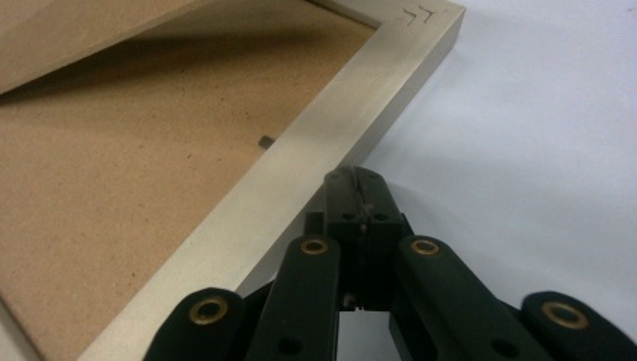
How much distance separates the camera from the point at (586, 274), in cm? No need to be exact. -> ~10 cm.
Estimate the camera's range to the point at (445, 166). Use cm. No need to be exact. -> ~13 cm.
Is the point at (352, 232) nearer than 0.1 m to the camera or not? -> Yes.
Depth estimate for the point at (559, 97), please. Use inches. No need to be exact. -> ~5 in.
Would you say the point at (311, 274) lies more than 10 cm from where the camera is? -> No.
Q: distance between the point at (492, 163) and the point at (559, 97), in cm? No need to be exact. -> ~4 cm.
